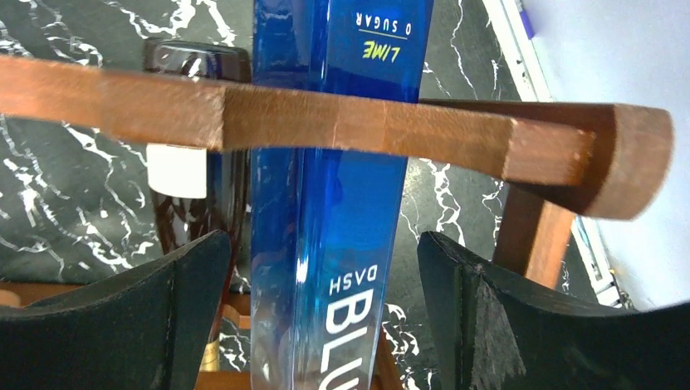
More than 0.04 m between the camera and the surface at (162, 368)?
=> yes
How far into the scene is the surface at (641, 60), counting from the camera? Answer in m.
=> I'd say 0.275 m.
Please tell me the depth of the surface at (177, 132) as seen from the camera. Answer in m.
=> 0.080 m, roughly.
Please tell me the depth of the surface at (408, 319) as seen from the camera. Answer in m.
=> 0.408 m, roughly.
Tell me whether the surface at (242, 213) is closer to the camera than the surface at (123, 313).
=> no
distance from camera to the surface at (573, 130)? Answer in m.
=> It's about 0.090 m away.
